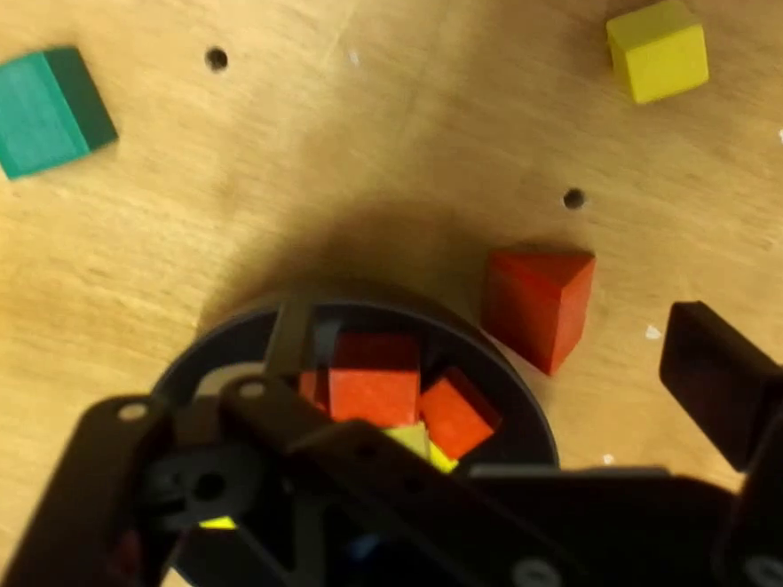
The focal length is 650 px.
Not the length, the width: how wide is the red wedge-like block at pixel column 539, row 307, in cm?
4.4 centimetres.

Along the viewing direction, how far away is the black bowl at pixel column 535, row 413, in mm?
259 millimetres.

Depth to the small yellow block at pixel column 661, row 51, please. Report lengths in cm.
23.6 centimetres.

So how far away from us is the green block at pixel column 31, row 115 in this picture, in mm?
246 millimetres.

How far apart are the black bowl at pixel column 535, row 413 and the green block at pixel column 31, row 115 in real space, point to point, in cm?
22.6 centimetres.

